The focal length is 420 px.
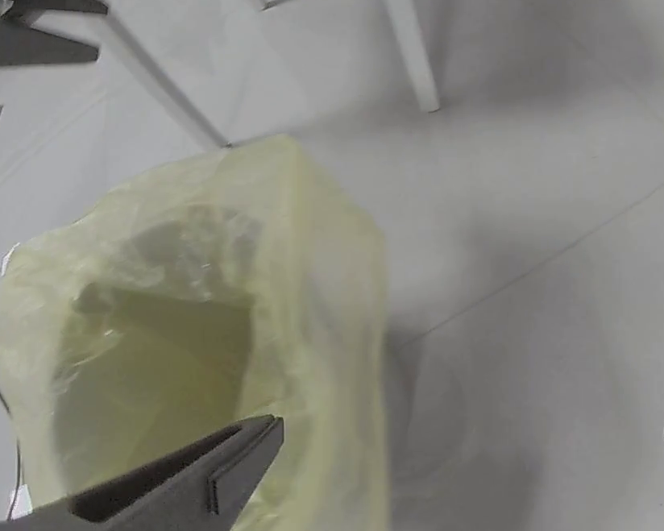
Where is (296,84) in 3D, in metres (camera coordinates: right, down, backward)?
(-0.068, -0.286, -0.656)

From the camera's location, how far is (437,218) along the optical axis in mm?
461

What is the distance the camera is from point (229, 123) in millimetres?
676

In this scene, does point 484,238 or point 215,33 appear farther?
point 215,33

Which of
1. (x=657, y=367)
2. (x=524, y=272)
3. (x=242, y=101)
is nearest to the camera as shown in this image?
(x=657, y=367)

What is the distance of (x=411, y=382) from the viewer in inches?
15.91

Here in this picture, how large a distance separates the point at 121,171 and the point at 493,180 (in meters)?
0.65

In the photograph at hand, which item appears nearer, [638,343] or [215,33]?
[638,343]

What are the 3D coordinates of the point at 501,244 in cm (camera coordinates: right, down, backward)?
(17.6, -2.0, -41.6)

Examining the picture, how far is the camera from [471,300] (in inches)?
16.16

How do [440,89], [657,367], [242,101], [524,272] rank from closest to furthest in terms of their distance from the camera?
[657,367], [524,272], [440,89], [242,101]

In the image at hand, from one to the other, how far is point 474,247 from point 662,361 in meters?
0.23

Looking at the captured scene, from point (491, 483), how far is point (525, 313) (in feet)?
0.54

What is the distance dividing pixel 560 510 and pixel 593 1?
0.69 m

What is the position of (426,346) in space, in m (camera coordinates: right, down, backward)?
(0.091, 0.082, -0.412)

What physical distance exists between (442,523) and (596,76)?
1.816 feet

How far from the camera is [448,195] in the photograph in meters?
0.47

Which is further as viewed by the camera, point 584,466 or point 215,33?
point 215,33

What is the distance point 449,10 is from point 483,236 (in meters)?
0.42

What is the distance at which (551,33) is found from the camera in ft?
1.62

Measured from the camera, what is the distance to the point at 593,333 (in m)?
0.34

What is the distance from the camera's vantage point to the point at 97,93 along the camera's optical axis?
0.93 metres

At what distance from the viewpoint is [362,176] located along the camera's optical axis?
52.7 cm
